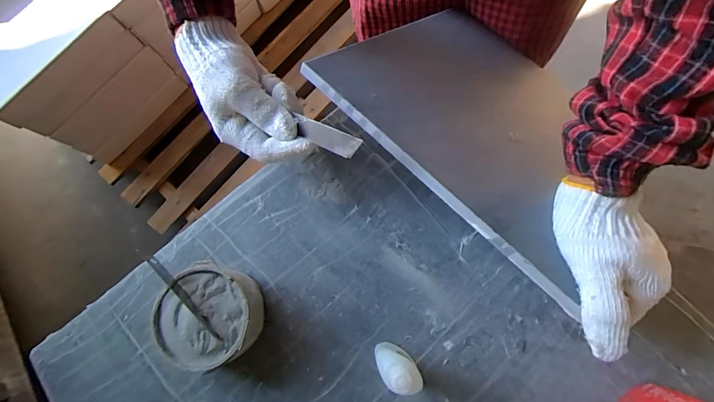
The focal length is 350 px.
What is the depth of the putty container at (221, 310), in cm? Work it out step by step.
Endpoints: (151, 317), (264, 317)
Actual size ≈ 10.2 cm
Apparent size = 264 - 151 = 113 px
Distance from the camera = focal length · actual size / apparent size = 350 · 10.2 / 113 = 31.6 cm
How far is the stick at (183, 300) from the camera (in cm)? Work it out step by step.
Endpoints: (147, 255), (222, 341)
Actual size ≈ 9.6 cm
Apparent size = √((222 - 147)² + (341 - 255)²) = 114 px
Distance from the camera = focal length · actual size / apparent size = 350 · 9.6 / 114 = 29.5 cm
